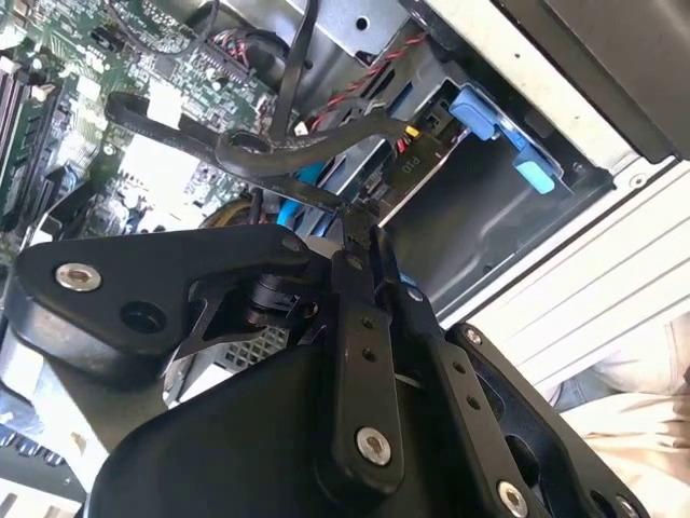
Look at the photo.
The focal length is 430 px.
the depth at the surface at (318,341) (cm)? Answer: 9.9
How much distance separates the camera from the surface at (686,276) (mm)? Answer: 370
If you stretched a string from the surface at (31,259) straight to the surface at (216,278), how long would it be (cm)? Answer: 3.2
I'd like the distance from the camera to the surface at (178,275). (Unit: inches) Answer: 3.2
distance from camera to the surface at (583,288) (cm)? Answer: 38.2
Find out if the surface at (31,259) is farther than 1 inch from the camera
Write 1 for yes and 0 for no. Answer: 1
